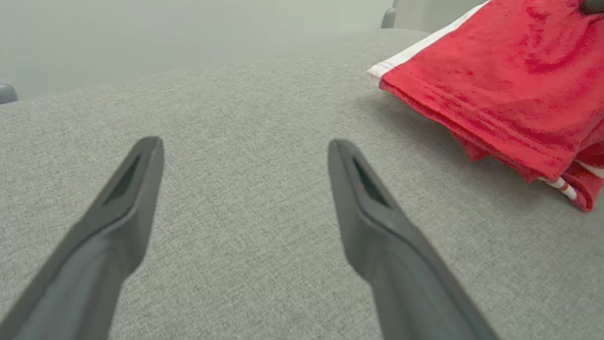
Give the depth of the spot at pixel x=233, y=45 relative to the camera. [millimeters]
825 mm.
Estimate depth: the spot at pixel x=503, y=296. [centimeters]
I'd estimate 23.4 cm.
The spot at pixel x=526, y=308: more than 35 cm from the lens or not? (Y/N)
N
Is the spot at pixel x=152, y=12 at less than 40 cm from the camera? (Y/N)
N
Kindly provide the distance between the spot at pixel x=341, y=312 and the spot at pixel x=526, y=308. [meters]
0.098 m
